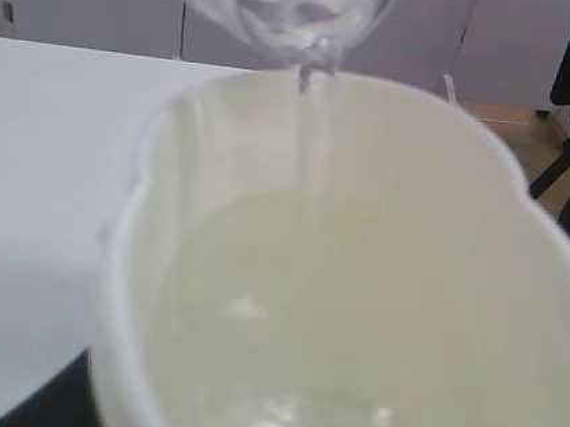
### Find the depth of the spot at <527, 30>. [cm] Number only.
176.6

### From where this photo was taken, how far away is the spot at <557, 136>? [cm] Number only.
204.8

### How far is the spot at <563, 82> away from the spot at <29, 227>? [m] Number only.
1.249

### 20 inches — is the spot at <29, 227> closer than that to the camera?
Yes.

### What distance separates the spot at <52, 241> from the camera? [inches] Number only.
12.3

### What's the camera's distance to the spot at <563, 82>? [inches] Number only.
52.4

